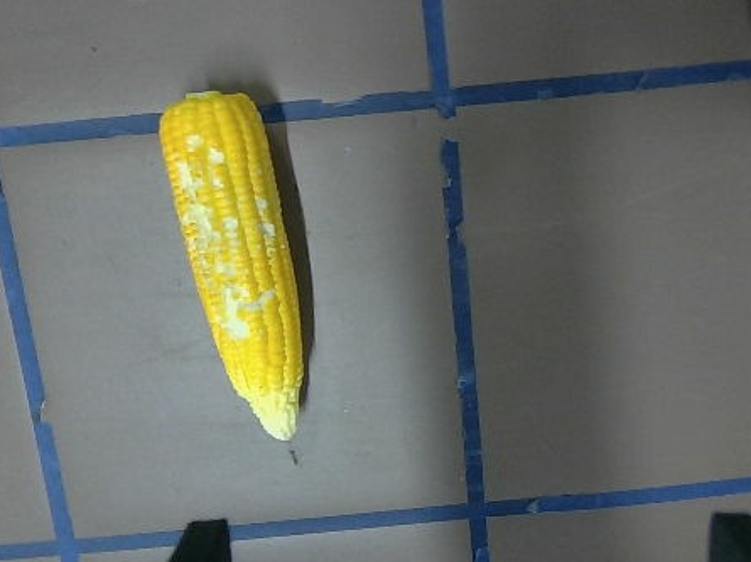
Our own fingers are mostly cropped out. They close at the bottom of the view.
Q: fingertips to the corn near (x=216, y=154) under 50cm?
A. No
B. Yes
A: B.
